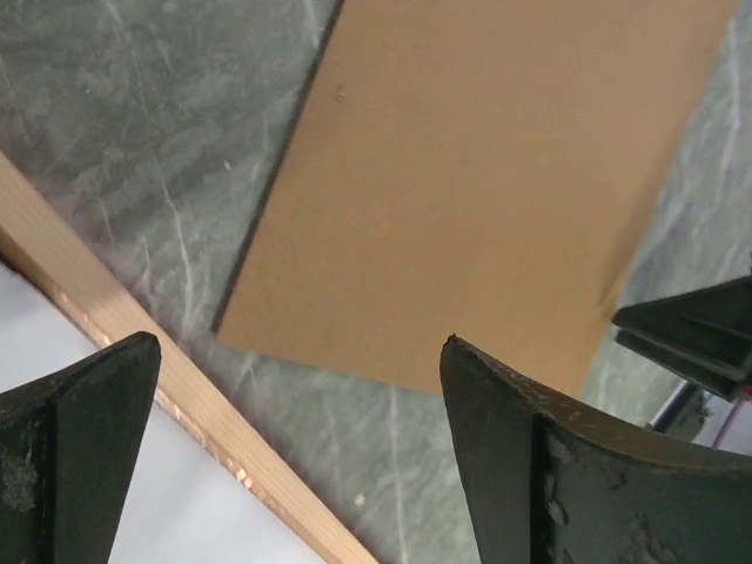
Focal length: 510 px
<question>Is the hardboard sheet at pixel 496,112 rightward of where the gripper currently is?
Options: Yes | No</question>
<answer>Yes</answer>
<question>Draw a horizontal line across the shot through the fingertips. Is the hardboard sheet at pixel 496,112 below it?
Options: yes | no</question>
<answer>no</answer>
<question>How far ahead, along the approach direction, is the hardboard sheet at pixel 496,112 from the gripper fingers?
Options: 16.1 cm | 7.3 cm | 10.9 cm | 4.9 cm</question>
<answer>16.1 cm</answer>
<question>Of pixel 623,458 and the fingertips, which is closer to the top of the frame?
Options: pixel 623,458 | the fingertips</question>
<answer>the fingertips</answer>
